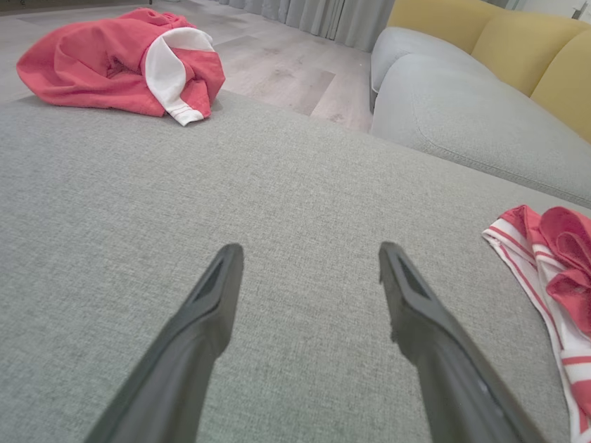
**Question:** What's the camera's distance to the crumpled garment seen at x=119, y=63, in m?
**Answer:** Roughly 0.320 m.

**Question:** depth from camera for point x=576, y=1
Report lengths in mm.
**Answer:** Roughly 1824 mm.

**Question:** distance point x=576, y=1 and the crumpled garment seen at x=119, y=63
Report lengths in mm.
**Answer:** Roughly 2561 mm.

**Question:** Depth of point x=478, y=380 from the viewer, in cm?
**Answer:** Roughly 6.0 cm.

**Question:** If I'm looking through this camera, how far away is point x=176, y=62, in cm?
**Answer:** Roughly 31.4 cm.

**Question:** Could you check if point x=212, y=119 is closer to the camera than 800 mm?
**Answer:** Yes.

